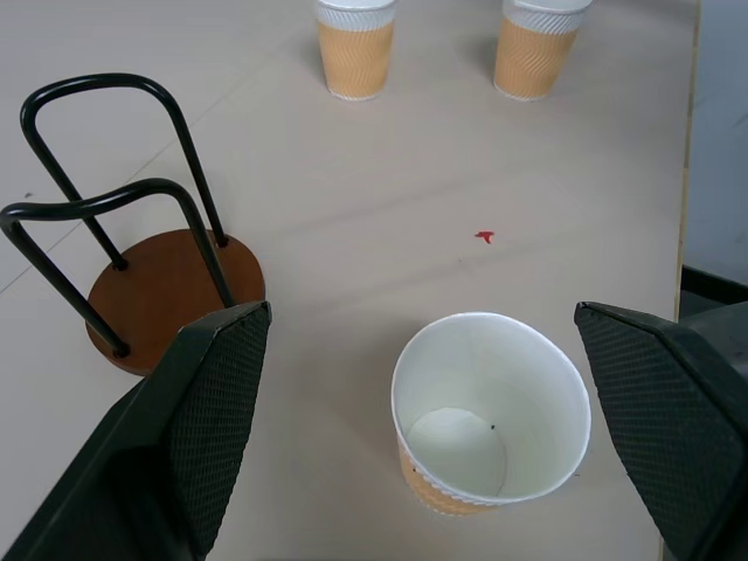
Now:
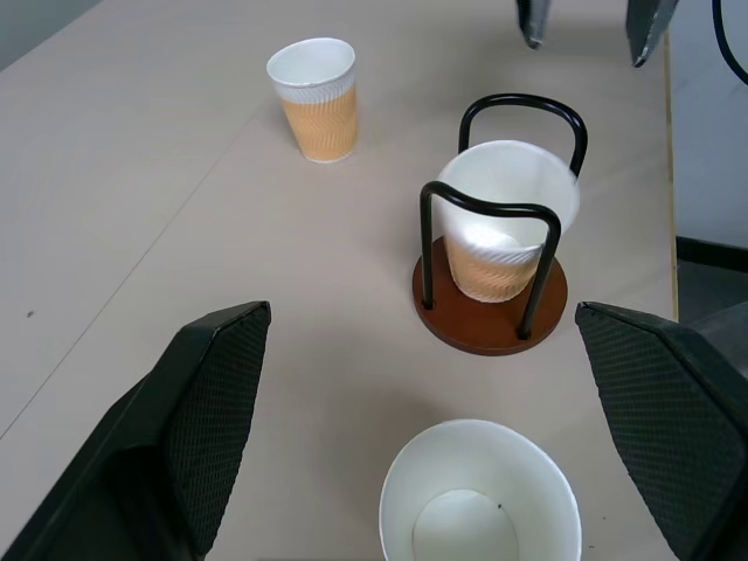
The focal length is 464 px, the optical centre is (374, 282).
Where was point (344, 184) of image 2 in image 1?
[367, 121]
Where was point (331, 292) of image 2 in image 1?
[343, 217]
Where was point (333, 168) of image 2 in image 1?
[358, 105]
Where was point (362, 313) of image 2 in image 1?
[373, 240]
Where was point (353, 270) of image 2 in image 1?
[368, 200]
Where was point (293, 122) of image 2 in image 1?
[326, 49]
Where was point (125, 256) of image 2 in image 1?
[135, 157]
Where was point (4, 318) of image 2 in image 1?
[0, 198]
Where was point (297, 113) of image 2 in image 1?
[332, 40]
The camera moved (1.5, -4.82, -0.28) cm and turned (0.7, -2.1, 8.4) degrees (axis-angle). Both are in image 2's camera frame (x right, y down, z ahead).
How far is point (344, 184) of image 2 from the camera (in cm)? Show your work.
Match in image 1: (367, 121)
Lens distortion: small
Without the rotation = (367, 121) rotated by (-0.7, 2.1, -8.4) degrees = (361, 129)
Parallax in y = 129 - 184 = -55 px
Pixels from centre = 129 - 282 = -153 px
Depth = (focal length * move down - pixels from centre * move ahead) / parallax = (464 * (-4.82) - (-153) * (-0.28)) / (-55) = (-2236.48 - 42.84) / (-55) = -2279.32 / (-55) = 41.4 cm
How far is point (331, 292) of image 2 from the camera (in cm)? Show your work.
Match in image 1: (343, 217)
Lens distortion: small
Without the rotation = (343, 217) rotated by (-0.7, 2.1, -8.4) degrees = (351, 227)
Parallax in y = 227 - 292 = -65 px
Pixels from centre = 227 - 282 = -55 px
Depth = (focal length * move down - pixels from centre * move ahead) / parallax = (464 * (-4.82) - (-55) * (-0.28)) / (-65) = (-2236.48 - 15.4) / (-65) = -2251.88 / (-65) = 34.6 cm
